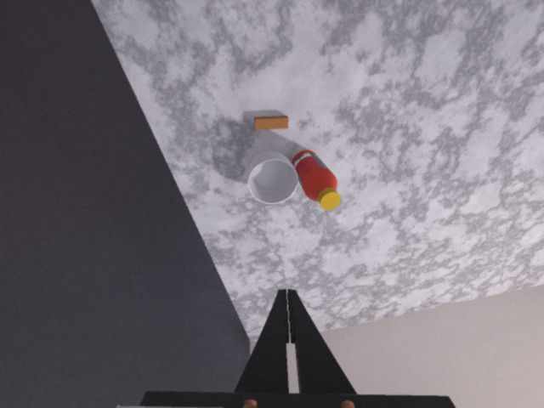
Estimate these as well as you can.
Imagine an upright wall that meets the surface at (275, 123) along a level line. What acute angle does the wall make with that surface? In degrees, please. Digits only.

90

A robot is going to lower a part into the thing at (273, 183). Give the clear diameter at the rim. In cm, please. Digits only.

8

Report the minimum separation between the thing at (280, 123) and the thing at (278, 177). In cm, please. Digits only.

4

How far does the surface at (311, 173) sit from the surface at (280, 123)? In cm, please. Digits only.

10

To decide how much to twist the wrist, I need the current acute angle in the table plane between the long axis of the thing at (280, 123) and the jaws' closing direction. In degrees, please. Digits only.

2

